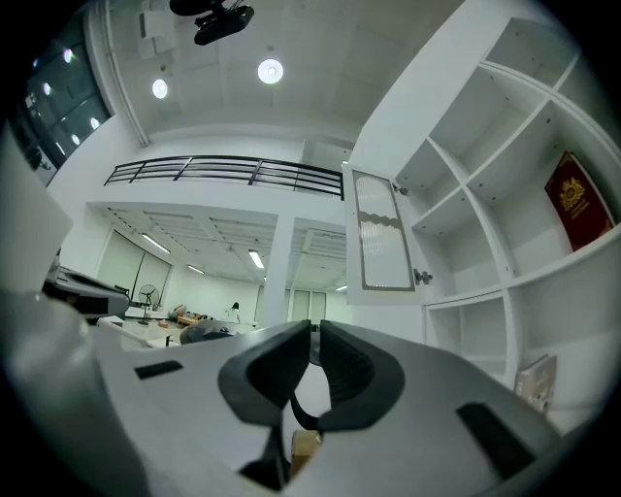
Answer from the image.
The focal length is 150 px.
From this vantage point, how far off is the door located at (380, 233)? 52.3 centimetres
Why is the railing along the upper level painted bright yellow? The railing on the upper level is actually black, not yellow.
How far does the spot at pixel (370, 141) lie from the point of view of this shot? 159.4 centimetres
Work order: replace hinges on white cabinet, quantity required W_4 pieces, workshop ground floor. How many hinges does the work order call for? W_4 pieces
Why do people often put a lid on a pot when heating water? A lid keeps heat and steam in, so the water boils sooner.
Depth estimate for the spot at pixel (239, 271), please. 531.3 centimetres
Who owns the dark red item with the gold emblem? The photo doesn't show who owns it, so I can't tell.
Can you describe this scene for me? A wide-angle view from behind dark gripper fingers shows a bright white room with a high ceiling and round lights. On the right is a white shelving unit with an open door and a few items inside. Beyond it, an upper level with a railing sits above a work area with cluttered tables and a fan.
